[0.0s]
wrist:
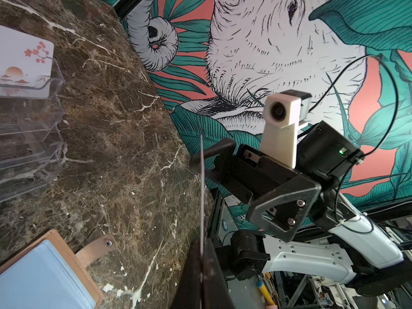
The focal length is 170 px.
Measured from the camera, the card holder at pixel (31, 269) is 0.17 m away.
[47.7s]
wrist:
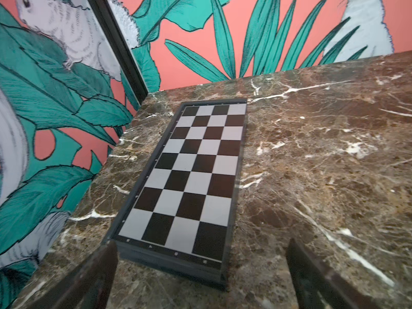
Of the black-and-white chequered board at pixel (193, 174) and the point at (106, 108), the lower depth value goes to the black-and-white chequered board at pixel (193, 174).
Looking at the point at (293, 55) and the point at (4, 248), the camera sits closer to the point at (4, 248).
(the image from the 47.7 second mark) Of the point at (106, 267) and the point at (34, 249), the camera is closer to the point at (106, 267).
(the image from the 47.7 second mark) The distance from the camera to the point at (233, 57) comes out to 0.43 m.
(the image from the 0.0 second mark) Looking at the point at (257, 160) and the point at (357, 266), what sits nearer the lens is the point at (257, 160).
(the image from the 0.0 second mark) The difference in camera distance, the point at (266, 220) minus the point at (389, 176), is -0.44 m.
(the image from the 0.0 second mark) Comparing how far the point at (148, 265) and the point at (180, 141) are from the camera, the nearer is the point at (148, 265).
